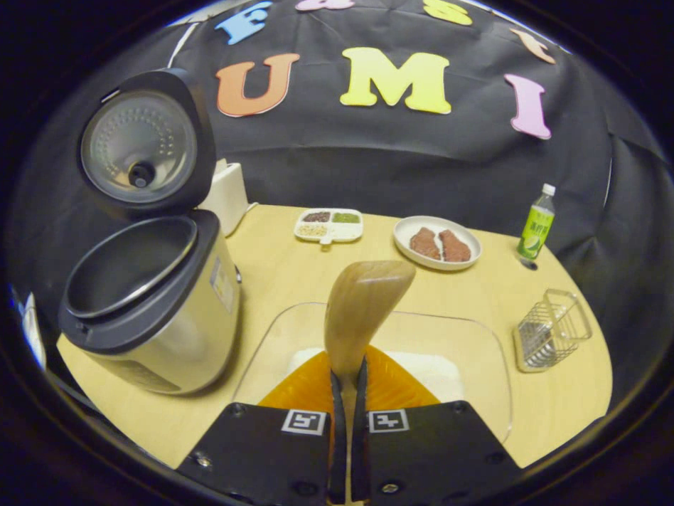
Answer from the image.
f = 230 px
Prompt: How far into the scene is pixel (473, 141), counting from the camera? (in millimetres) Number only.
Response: 524

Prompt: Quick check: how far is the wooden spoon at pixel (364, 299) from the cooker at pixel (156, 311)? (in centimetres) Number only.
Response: 15.8

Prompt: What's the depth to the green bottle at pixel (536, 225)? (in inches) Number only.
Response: 14.0

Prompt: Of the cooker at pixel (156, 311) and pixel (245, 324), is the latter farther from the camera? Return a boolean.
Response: True

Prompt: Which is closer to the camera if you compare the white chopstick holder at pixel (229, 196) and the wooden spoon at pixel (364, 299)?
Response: wooden spoon

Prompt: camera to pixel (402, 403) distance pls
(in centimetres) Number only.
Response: 7.1

